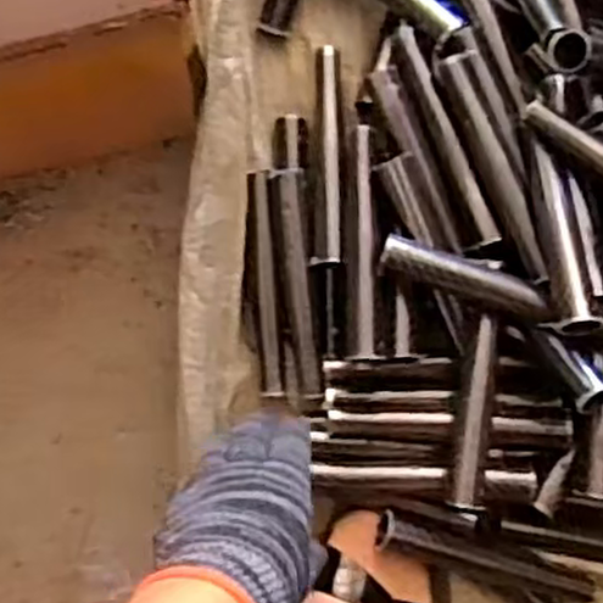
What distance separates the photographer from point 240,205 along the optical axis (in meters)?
0.596

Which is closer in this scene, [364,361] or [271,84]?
[364,361]

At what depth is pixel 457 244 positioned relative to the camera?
61.3 centimetres

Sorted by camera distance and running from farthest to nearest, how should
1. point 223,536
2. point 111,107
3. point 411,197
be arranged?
1. point 111,107
2. point 411,197
3. point 223,536

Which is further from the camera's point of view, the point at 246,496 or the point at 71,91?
the point at 71,91

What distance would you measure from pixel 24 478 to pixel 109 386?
0.273ft

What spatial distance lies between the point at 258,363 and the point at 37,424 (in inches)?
6.23

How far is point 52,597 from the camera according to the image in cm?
62.6

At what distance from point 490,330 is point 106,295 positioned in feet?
0.849

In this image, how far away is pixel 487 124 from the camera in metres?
0.587

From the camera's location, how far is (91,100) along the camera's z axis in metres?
0.644

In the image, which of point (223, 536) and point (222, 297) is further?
point (222, 297)

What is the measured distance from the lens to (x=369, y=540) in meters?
0.603

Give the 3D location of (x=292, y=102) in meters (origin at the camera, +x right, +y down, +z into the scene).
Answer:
(-0.006, -0.141, 0.659)

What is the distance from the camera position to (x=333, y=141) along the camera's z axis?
0.612m

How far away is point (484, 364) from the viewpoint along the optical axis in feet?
1.899

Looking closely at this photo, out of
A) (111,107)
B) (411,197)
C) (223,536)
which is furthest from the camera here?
(111,107)

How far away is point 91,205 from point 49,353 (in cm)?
10.7

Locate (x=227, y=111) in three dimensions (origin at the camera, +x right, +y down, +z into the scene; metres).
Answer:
(-0.047, -0.120, 0.582)

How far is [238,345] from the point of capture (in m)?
0.612

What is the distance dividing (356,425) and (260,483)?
115 millimetres

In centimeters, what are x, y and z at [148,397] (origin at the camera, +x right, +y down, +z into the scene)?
(-10.5, 6.5, 63.4)

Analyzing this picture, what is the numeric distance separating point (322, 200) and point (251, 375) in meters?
0.126
